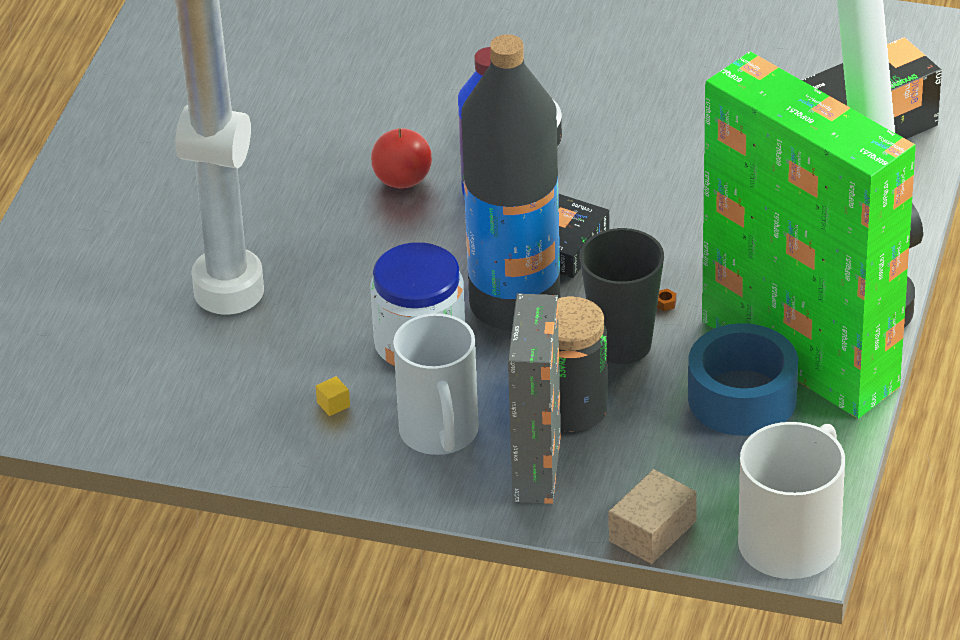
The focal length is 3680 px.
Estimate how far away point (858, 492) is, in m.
3.337
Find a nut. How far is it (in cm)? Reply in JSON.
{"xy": [668, 301], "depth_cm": 352.1}
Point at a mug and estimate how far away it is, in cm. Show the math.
Pixel: (436, 383)
Endpoints: (433, 314), (439, 454)
Apparent span = sqrt((439 - 433)**2 + (454 - 314)**2) = 140 px
Real span ~ 12.9 cm
Distance = focal length * real span / apparent span = 3680 * 12.9 / 140 = 339.1 cm
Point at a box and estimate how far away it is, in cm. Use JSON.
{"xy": [807, 228], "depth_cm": 331.6}
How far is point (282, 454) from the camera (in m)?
3.396
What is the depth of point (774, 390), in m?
3.370
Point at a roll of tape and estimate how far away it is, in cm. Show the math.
Pixel: (747, 356)
Endpoints: (688, 379), (797, 379)
Apparent span = 797 - 688 = 109 px
Real span ~ 10.0 cm
Distance = focal length * real span / apparent span = 3680 * 10.0 / 109 = 337.6 cm
